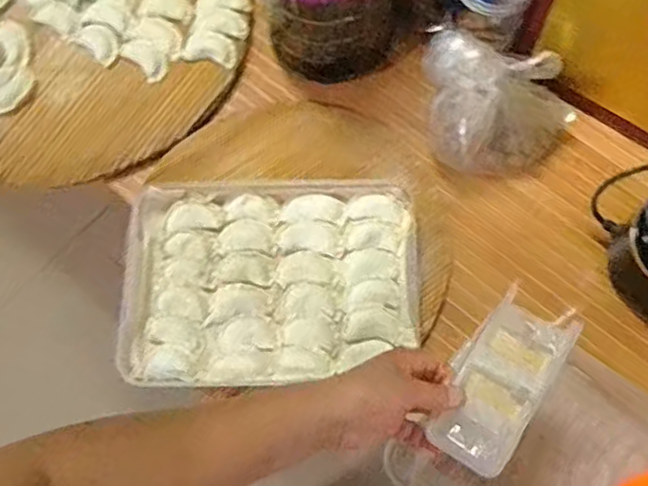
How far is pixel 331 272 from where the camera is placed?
27.56 inches

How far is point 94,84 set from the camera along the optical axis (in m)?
0.81

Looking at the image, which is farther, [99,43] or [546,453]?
[99,43]

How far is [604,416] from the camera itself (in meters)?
0.63

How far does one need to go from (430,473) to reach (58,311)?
119.5 cm

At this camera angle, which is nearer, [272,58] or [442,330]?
[442,330]

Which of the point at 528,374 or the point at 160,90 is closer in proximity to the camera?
the point at 528,374

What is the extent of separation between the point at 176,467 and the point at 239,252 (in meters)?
0.30

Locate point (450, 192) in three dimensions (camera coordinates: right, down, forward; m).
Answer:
(0.144, -0.058, 0.734)

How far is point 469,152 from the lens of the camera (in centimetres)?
69.5

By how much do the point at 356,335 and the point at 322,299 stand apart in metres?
0.05

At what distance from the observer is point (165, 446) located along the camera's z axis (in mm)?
450

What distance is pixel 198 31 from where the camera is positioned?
0.82m

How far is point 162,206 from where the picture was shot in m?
0.72

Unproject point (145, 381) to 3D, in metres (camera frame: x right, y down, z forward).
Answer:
(-0.180, 0.140, 0.670)

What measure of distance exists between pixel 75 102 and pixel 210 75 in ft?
0.54

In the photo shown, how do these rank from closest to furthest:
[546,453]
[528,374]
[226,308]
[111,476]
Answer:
[111,476]
[528,374]
[546,453]
[226,308]

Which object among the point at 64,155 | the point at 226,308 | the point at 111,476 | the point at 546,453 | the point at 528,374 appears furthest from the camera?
the point at 64,155

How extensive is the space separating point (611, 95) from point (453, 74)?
0.21 metres

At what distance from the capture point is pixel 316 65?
30.22 inches

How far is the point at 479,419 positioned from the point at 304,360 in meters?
0.22

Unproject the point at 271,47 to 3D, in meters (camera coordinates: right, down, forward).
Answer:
(-0.065, -0.243, 0.813)

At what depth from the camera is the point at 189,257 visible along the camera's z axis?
71.3 centimetres
